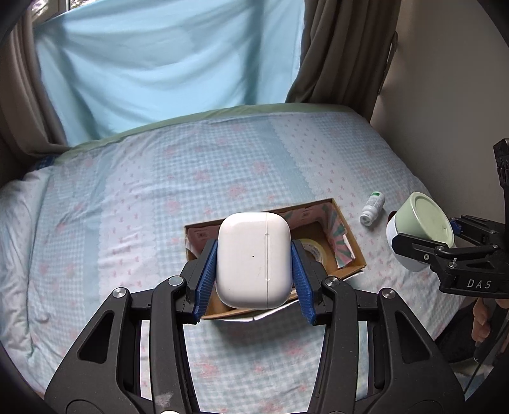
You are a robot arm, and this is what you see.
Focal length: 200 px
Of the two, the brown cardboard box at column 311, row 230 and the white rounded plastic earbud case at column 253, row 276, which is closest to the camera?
The white rounded plastic earbud case
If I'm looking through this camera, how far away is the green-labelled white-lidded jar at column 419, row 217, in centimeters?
Roughly 12.2 cm
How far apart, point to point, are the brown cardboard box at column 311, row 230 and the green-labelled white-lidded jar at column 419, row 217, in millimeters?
Roughly 342 mm
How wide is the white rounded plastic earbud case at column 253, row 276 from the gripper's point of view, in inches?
Roughly 1.6 in
